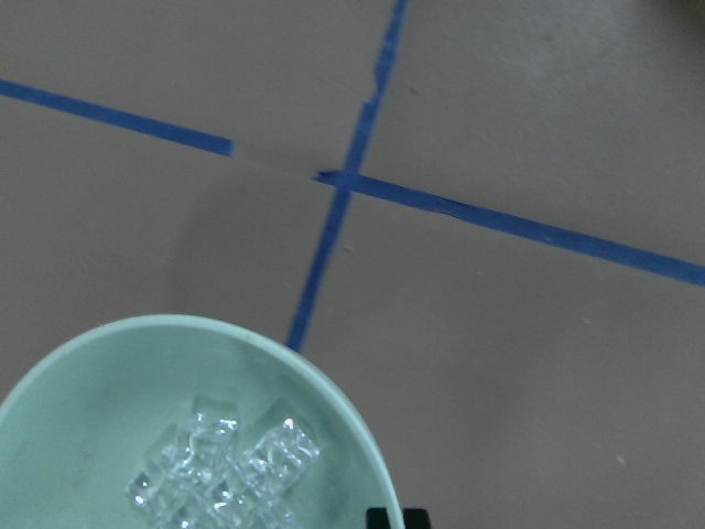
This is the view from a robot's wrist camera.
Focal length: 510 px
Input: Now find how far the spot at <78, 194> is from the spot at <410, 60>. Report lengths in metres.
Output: Approximately 0.213 m.
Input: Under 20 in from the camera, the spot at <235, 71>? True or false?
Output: True.
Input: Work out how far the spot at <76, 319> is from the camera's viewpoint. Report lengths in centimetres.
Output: Approximately 30.9 cm.
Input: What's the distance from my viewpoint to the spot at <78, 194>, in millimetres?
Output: Approximately 311 mm.
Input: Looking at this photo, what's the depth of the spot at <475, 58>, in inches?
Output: Approximately 10.8 in.
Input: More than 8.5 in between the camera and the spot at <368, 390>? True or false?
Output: True.
